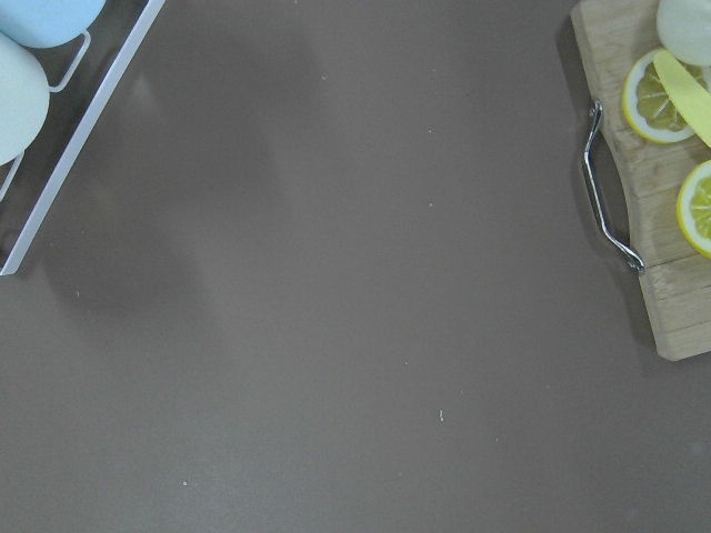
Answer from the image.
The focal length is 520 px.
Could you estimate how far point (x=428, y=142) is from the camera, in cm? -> About 34.6 cm.
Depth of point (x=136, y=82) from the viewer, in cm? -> About 34.7 cm.
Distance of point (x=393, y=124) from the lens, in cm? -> About 34.5 cm.
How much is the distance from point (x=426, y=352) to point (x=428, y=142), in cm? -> About 14.3 cm.
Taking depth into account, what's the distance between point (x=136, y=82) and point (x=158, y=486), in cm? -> About 28.3 cm.
